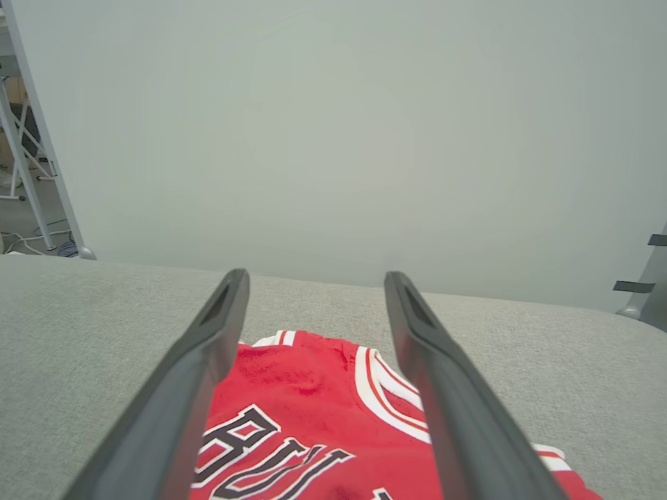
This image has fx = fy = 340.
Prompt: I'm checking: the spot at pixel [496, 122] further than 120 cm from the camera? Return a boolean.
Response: False

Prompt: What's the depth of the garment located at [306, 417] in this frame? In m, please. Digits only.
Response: 0.223

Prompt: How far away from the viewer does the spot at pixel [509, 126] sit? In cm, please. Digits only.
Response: 54.8

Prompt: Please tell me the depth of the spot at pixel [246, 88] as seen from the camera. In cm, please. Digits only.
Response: 57.3

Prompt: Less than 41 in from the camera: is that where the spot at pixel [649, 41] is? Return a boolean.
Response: True

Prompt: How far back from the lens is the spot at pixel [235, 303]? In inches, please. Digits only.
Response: 3.7

